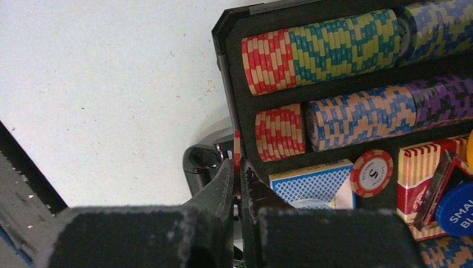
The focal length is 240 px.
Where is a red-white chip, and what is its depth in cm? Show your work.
Position in the image: (373, 167)
Edges: (360, 195), (382, 151)
Apparent size = √((382 − 360)² + (195 − 151)²) = 49 px
Physical size ≈ 3.9 cm
Depth = focal length × physical size / apparent size = 240 × 3.9 / 49 = 19.1 cm
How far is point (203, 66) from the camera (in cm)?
21.2
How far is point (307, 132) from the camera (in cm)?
18.0
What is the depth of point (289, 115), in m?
0.168
